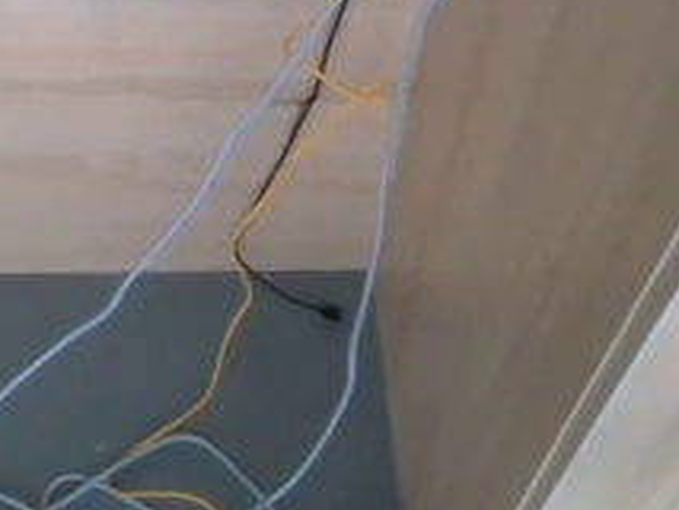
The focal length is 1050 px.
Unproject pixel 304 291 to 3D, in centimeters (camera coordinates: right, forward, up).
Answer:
(-4.1, 133.6, -4.6)

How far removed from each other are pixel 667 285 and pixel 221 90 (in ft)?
2.10

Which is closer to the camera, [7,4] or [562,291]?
[562,291]

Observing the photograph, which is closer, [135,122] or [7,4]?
[7,4]

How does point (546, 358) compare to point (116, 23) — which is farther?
point (116, 23)

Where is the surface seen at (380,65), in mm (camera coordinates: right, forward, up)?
(44, 1080, 191)

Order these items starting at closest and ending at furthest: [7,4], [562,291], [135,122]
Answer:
[562,291] < [7,4] < [135,122]

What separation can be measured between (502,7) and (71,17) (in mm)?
431

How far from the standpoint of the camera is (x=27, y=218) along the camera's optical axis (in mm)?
1245

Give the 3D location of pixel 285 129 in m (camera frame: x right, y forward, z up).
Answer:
(-0.055, 1.147, 0.134)

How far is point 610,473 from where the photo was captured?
0.70 m

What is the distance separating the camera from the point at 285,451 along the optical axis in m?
1.22

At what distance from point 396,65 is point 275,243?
318 mm

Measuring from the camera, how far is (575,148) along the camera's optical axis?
68.2 centimetres

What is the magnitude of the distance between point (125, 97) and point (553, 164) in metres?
0.54

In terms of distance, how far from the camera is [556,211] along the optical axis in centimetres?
71.6

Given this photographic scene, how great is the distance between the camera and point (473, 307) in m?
0.90

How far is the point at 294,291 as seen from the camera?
1.33m

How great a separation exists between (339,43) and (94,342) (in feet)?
1.59

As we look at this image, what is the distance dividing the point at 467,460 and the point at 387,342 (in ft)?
1.10

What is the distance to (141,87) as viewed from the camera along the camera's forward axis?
108.8 cm

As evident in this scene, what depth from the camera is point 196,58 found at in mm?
1064

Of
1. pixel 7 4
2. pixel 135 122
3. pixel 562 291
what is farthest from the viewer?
pixel 135 122
